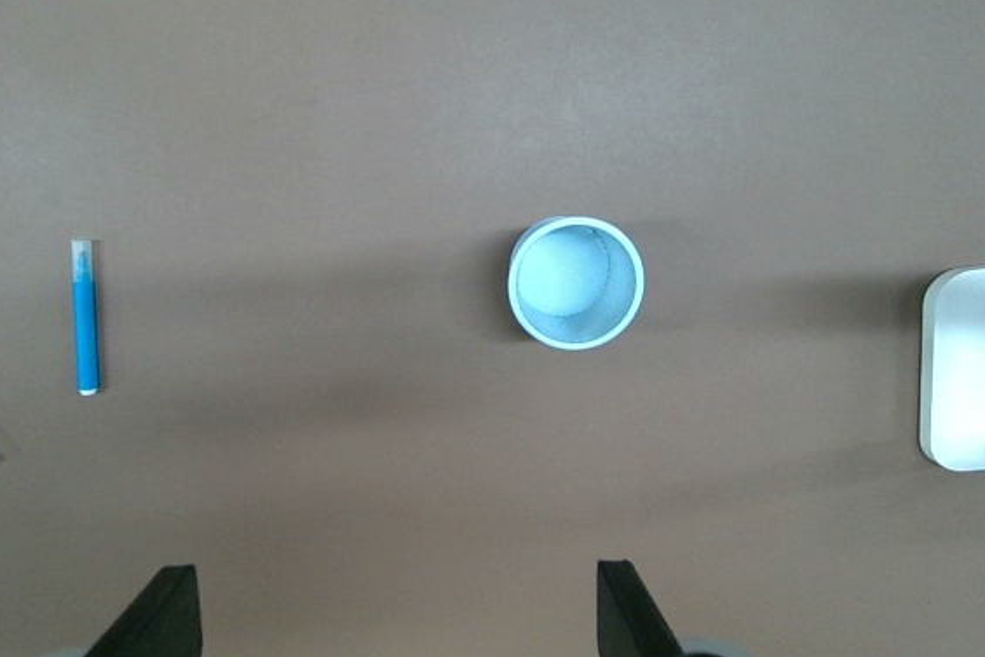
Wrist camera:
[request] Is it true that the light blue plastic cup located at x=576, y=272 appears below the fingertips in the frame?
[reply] nope
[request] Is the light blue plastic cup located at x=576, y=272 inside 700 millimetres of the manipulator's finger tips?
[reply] yep
